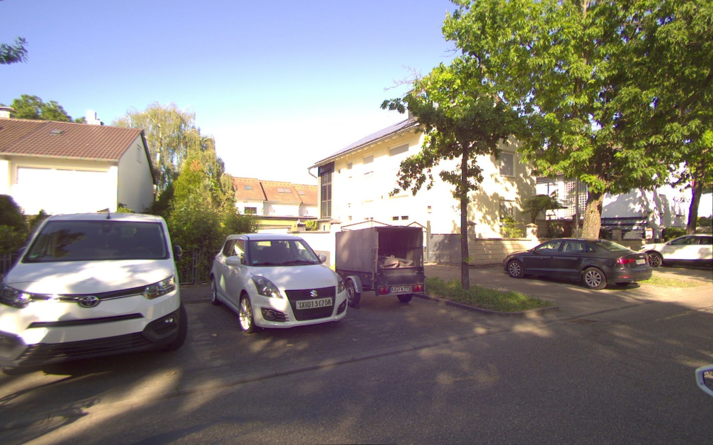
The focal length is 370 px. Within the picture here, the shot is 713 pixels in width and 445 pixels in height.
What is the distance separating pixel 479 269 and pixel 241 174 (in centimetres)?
4923

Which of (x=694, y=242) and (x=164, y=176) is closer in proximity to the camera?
(x=694, y=242)

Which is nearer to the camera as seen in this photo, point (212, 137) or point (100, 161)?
point (100, 161)

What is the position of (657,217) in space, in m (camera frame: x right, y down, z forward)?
(25.63, -0.64, 31.38)

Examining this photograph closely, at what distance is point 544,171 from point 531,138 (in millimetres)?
6706

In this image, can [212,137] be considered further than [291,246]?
Yes

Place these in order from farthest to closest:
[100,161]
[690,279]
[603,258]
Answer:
[100,161], [690,279], [603,258]

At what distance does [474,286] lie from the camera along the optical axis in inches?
354

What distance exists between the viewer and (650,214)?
3016cm

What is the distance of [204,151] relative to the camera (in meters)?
29.7

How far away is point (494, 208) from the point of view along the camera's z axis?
20.3 meters

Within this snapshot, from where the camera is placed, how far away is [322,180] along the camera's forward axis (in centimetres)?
2730

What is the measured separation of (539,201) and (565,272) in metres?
9.87

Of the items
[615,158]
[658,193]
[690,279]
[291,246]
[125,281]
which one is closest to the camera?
[125,281]

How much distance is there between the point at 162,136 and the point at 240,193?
20.2m

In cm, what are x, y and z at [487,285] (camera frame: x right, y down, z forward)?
(314, 143, 895)

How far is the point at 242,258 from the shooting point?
632 cm

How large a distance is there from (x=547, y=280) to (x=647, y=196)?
2605 cm

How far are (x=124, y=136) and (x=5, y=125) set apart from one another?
6257 mm

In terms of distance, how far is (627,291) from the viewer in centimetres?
966

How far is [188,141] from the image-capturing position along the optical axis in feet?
103

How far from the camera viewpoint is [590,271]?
10650 millimetres

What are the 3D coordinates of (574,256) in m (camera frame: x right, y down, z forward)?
(6.54, 0.92, 11.09)
